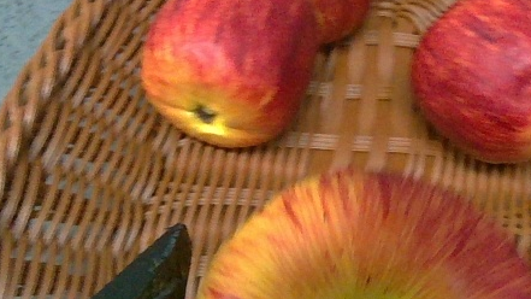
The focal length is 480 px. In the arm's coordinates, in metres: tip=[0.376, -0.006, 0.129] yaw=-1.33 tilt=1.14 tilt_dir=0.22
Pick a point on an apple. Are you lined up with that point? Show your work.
Apple: pixel (367, 294)
Where the gripper would land if lowered straight down: (357, 231)
Error right in the image ≈ -0.001 m
Error up in the image ≈ -0.016 m
Image right, in the arm's axes = (cos(yaw), sin(yaw)) = (cos(-1.33), sin(-1.33)) = (0.238, -0.971)
Image up, in the arm's axes = (-sin(yaw), cos(yaw)) = (0.971, 0.238)
Move = error right · image right + error up · image up = -0.001 · (0.238, -0.971) + (-0.016) · (0.971, 0.238) = (-0.016, -0.003) m
New position = tip + move = (0.376, -0.006) + (-0.016, -0.003) = (0.360, -0.009) m
Distance to move = √((-0.016)² + (-0.003)²) = 0.016 m
Lined up (within 0.02 m)? 0.016 < 0.02, so yes
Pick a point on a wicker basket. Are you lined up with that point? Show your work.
Wicker basket: pixel (76, 176)
Where the gripper would land if lowered straight down: (357, 231)
Error right in the image ≈ -0.094 m
Error up in the image ≈ 0.047 m
Image right, in the arm's axes = (cos(yaw), sin(yaw)) = (cos(-1.33), sin(-1.33)) = (0.238, -0.971)
Image up, in the arm's axes = (-sin(yaw), cos(yaw)) = (0.971, 0.238)
Move = error right · image right + error up · image up = -0.094 · (0.238, -0.971) + 0.047 · (0.971, 0.238) = (0.023, 0.102) m
New position = tip + move = (0.376, -0.006) + (0.023, 0.102) = (0.399, 0.096) m
Distance to move = √(0.023² + 0.102²) = 0.105 m
Lined up (within 0.02 m)? 0.105 ≥ 0.02, so no
